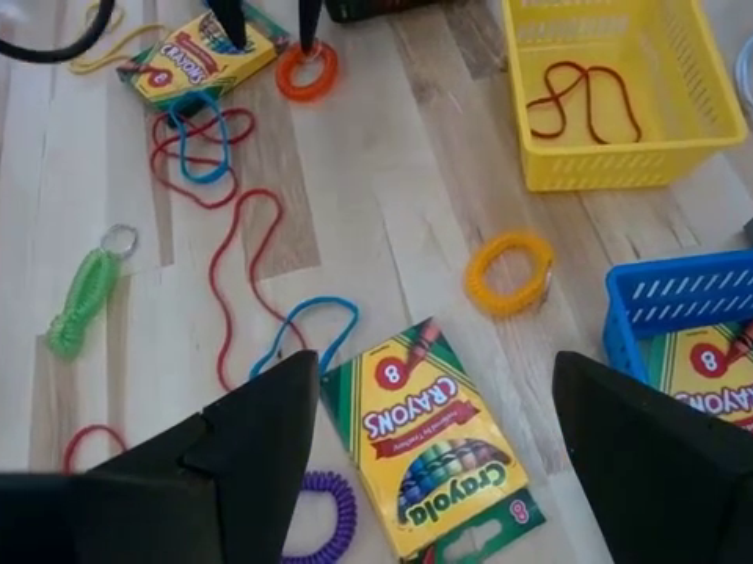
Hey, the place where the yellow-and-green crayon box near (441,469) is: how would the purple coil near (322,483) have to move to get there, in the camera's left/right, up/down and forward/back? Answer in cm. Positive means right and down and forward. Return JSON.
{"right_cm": 5.9, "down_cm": -1.0, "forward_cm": -0.8}
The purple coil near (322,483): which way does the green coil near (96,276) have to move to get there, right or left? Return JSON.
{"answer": "right"}
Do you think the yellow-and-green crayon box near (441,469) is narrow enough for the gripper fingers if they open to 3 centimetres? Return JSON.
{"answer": false}
